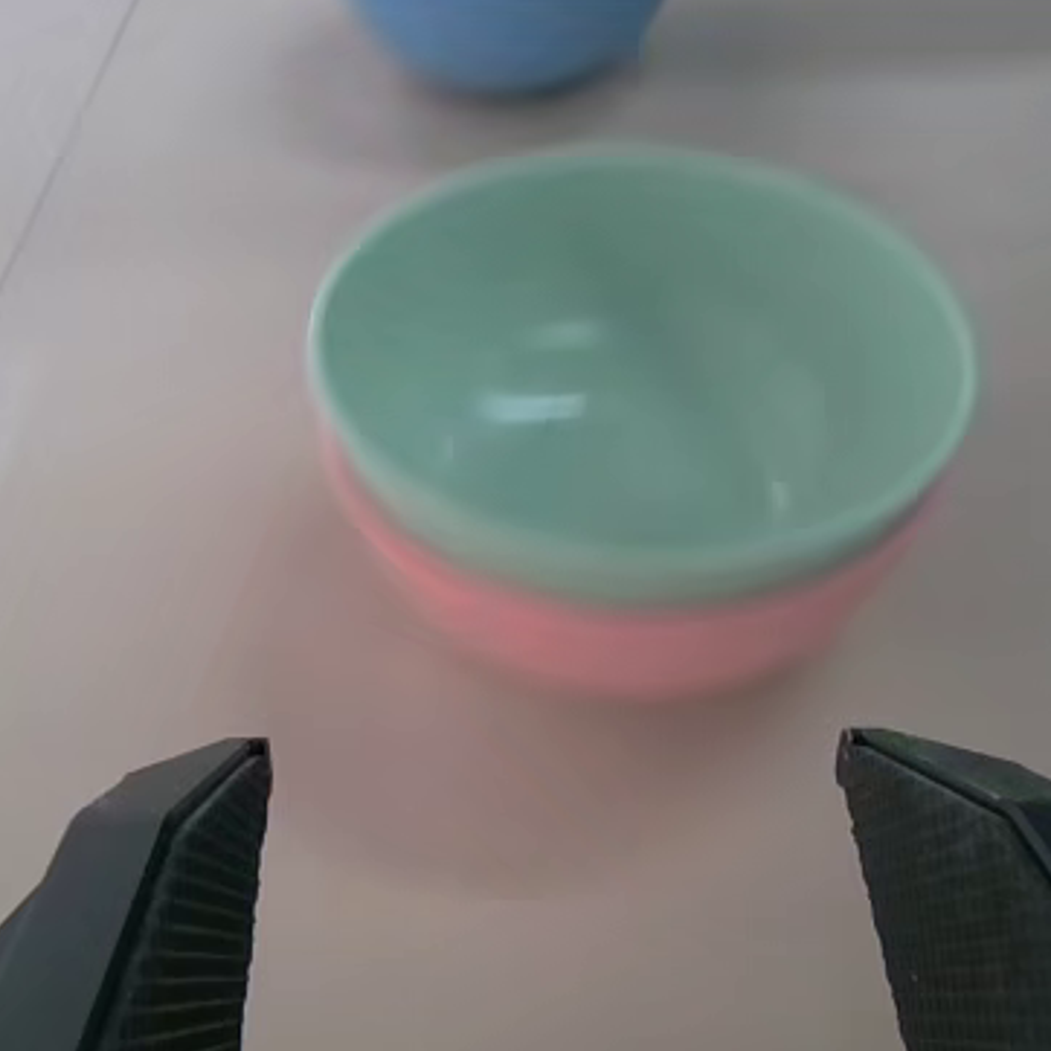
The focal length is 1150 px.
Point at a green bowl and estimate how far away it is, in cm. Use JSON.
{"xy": [643, 375], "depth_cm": 30.0}
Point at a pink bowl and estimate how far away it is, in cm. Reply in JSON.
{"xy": [628, 628], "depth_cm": 21.1}
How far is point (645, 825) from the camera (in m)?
0.24
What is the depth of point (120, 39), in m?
0.46
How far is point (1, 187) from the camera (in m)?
0.41
